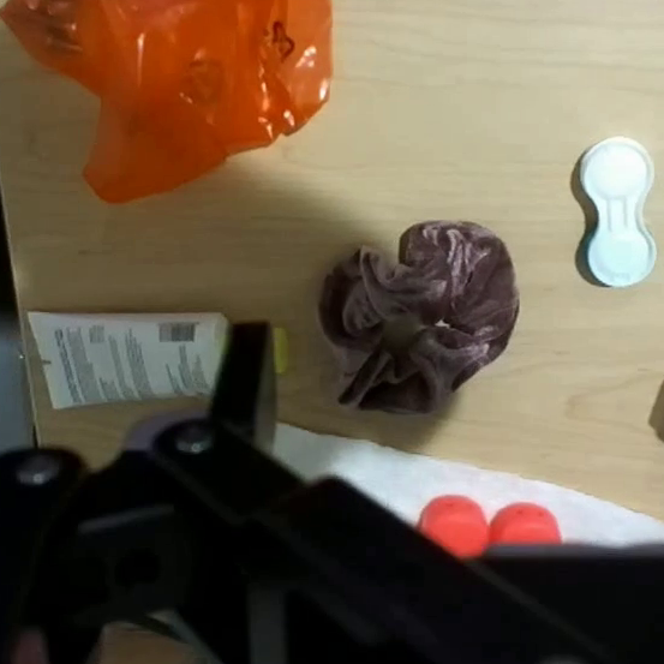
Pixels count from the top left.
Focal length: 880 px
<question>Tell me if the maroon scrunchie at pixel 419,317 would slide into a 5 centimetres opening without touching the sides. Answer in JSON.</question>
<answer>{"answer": false}</answer>
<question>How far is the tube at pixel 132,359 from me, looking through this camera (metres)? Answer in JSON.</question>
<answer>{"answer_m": 0.42}</answer>
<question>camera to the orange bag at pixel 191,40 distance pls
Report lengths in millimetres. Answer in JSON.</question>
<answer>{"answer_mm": 349}</answer>
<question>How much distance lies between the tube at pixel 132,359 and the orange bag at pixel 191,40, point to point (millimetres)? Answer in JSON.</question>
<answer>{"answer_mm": 155}</answer>
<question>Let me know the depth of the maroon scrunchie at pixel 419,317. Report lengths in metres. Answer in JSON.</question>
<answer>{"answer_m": 0.38}</answer>
